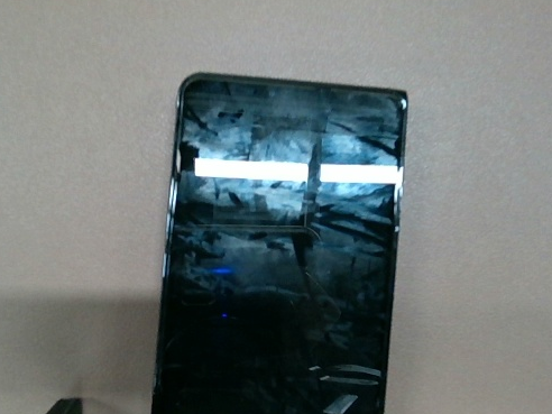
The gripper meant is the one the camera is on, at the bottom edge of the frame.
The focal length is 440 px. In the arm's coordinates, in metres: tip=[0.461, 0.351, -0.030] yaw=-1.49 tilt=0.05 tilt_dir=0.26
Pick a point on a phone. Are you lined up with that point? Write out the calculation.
Phone: at (284, 205)
Where the gripper would land: (211, 408)
Error right in the picture ~ 0.026 m
Error up in the picture ~ 0.074 m
Picture right, in the arm's axes = (cos(yaw), sin(yaw)) = (cos(-1.49), sin(-1.49)) = (0.081, -0.997)
Picture up, in the arm's axes = (-sin(yaw), cos(yaw)) = (0.997, 0.081)
Move = error right * picture right + error up * picture up = 0.026 * (0.081, -0.997) + 0.074 * (0.997, 0.081) = (0.076, -0.020) m
New position = tip + move = (0.461, 0.351) + (0.076, -0.020) = (0.537, 0.331) m
Distance to move = sqrt(0.076**2 + (-0.020)**2) = 0.079 m
Lined up (within 0.02 m)? 0.079 >= 0.02, so no
